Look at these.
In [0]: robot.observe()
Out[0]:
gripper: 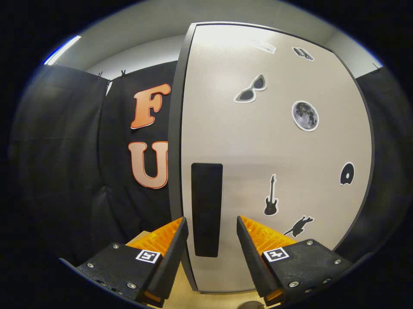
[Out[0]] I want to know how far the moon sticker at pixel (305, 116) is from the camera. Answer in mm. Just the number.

141

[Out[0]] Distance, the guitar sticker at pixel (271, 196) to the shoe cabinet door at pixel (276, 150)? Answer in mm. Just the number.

63

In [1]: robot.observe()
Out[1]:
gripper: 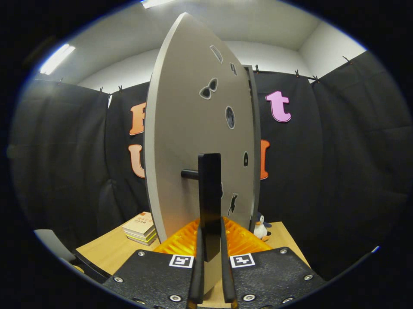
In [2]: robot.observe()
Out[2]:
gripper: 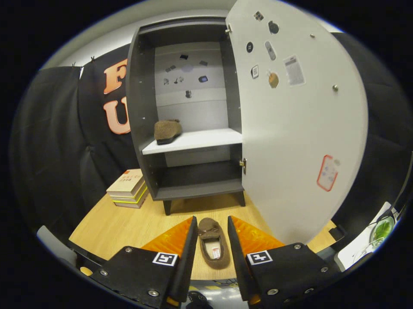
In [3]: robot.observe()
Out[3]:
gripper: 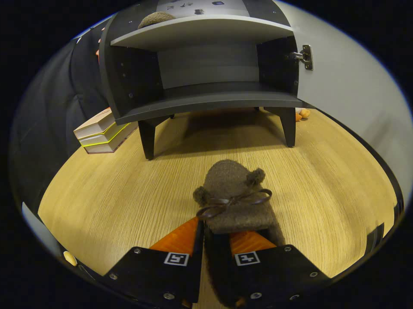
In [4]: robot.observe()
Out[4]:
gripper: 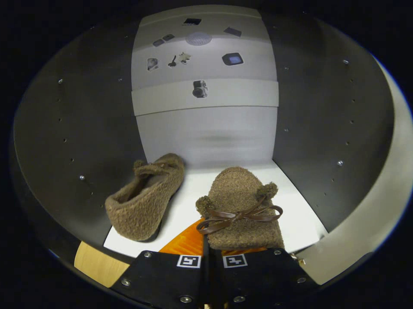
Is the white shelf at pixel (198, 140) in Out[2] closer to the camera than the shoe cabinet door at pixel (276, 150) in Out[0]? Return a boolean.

false

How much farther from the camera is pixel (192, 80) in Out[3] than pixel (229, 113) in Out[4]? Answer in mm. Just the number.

102

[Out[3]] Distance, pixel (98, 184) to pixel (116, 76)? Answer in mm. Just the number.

258

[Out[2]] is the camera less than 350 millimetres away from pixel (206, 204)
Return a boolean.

false

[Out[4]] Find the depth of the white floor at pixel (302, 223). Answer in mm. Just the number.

150

